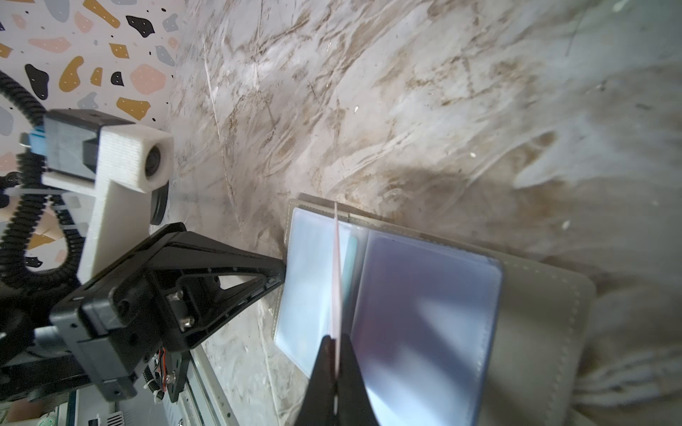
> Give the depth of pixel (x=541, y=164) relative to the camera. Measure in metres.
Roughly 0.089 m.
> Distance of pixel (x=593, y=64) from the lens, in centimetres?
Its depth is about 8.2 cm.
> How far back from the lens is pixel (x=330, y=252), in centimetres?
Somewhere near 14.7 cm.
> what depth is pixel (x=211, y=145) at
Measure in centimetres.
Depth: 31.3 cm.
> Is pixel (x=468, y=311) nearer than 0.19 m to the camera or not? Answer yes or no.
yes
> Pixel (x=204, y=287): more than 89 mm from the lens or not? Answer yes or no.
yes
